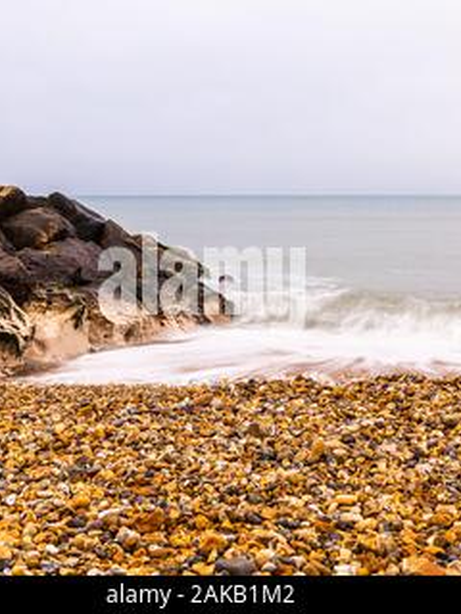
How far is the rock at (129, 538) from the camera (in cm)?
450.4
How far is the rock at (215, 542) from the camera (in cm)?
441.0
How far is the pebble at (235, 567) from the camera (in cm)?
415.6
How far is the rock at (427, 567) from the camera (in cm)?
413.3
